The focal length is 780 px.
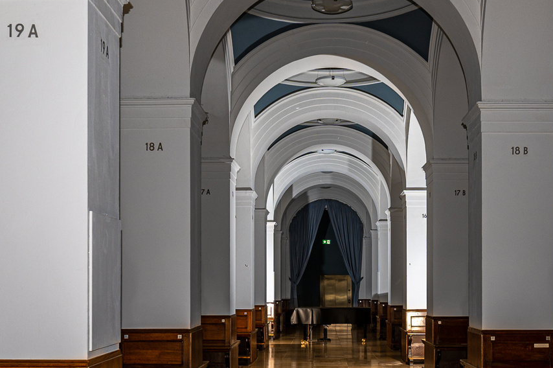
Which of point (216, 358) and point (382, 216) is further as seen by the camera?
point (382, 216)

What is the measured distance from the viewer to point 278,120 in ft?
56.7

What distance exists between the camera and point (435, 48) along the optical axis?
37.6 feet

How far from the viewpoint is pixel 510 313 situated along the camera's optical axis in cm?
771

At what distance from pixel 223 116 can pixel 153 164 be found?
3.80m

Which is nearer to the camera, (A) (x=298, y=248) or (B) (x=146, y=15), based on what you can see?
(B) (x=146, y=15)

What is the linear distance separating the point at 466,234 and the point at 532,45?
417cm

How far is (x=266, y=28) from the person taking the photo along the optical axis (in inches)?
482

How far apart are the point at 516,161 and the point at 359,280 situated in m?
29.2

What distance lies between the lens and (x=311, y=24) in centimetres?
1233

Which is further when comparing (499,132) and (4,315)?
(499,132)

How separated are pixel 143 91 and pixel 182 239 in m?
1.61

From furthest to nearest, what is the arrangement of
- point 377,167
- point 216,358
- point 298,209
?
point 298,209
point 377,167
point 216,358

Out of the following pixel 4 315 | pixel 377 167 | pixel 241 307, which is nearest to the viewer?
pixel 4 315

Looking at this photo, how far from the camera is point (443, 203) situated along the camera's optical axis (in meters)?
11.4

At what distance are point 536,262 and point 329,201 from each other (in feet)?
96.5

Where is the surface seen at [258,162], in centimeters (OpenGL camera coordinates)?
(-39, 46, -1759)

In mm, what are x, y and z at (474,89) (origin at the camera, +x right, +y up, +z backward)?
(2127, 1022, -8238)

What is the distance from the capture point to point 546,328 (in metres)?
7.69

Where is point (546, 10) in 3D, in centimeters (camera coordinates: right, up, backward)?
(277, 179, -782)

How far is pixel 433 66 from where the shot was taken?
11.6 meters

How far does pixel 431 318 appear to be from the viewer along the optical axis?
37.6ft

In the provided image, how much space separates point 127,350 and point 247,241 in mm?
8176
